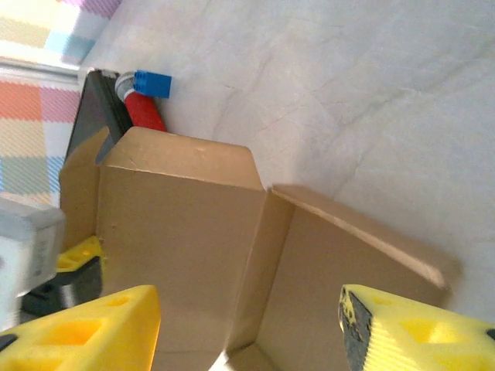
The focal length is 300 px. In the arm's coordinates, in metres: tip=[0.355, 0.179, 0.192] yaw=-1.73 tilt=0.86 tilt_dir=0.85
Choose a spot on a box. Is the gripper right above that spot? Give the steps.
Box: at (248, 263)
Spot straight below the gripper: (420, 225)
Gap right in the picture ≈ -0.130 m
Gap up in the picture ≈ -0.043 m
Picture right, in the arm's axes = (cos(yaw), sin(yaw)) = (cos(-1.73), sin(-1.73)) = (-0.159, -0.987)
Picture up, in the arm's axes = (-sin(yaw), cos(yaw)) = (0.987, -0.159)
Move = gap right · picture right + gap up · picture up = -0.130 · (-0.159, -0.987) + (-0.043) · (0.987, -0.159) = (-0.022, 0.135) m
New position = tip + move = (0.355, 0.179) + (-0.022, 0.135) = (0.333, 0.314) m
Distance to move = √((-0.022)² + 0.135²) = 0.137 m
Lined up (within 0.02 m)? 0.137 ≥ 0.02, so no
